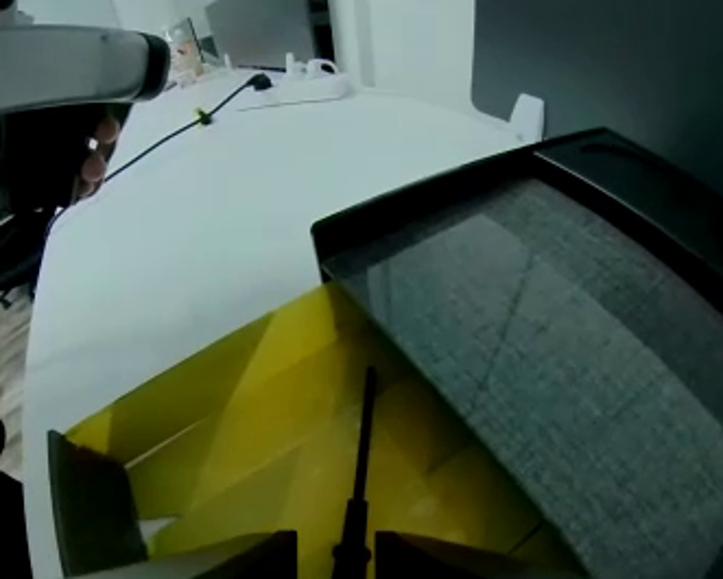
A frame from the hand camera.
**With point 619,503 as zero, what's the depth of the yellow drawer located at 204,409, in millimetres?**
83 millimetres

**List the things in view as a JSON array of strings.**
["white table", "yellow drawer or tray", "thin black rod-like tool", "black-framed box with grey surface", "black cable", "white power strip", "grey panel", "part of a hand", "gripper fingers"]

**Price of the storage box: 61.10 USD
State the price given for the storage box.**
The storage box is priced at 61.10 USD.

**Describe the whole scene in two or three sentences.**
A long white table holds an open yellow compartment with a thin black rod-like tool in it, next to a black-framed box with a grey, textured, shiny surface. Farther back, a black cable runs across the table toward a white power strip, and part of a person's hand shows at the left. Dark gripper fingers are visible at the bottom edge.

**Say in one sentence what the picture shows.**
The picture shows a close view of a white tabletop with a yellow-bottomed drawer or tray beside a black-edged box with a grey surface.

